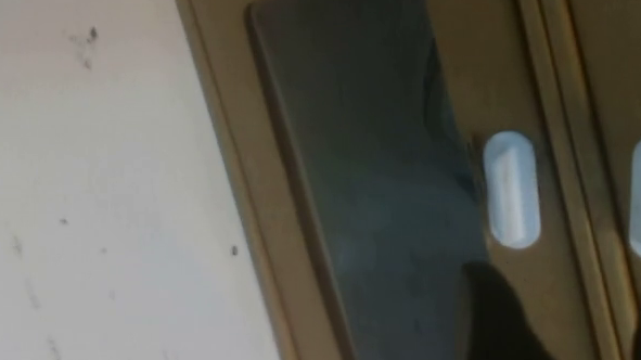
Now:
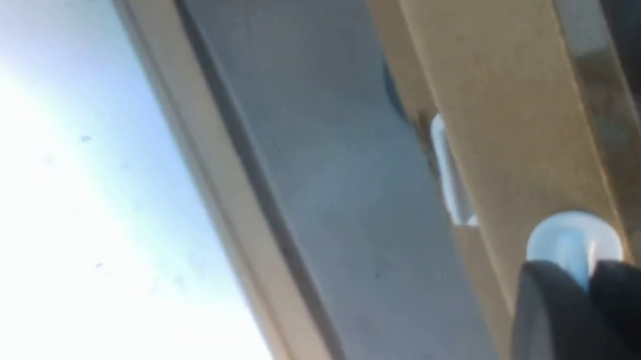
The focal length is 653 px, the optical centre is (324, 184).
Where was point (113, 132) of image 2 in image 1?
[94, 210]
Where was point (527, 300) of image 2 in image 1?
on the gripper
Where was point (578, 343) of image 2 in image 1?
on the gripper
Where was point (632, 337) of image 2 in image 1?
on the gripper
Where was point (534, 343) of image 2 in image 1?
on the gripper
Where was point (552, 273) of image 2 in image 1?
on the gripper
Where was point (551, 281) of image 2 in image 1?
on the gripper
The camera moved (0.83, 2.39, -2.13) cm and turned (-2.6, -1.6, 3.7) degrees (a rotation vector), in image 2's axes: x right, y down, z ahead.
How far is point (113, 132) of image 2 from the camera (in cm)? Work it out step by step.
Match in image 1: (94, 210)
Lens distortion: small
Corrected for the turn = (94, 210) rotated by (2.6, 1.6, -3.7) degrees = (116, 194)
Parallax in y = 194 - 132 = 62 px
Pixels from centre = 194 - 184 = 10 px
Depth = (focal length × move down - pixels from centre × move ahead) / parallax = (653 × 2.39 - 10 × (-2.13)) / 62 = (1560.67 - (-21.3)) / 62 = 1581.97 / 62 = 25.5 cm
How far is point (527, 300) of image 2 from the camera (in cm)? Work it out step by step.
Match in image 1: it moves with the camera, so can't triangulate
Depth by eye ≈ 11.5 cm
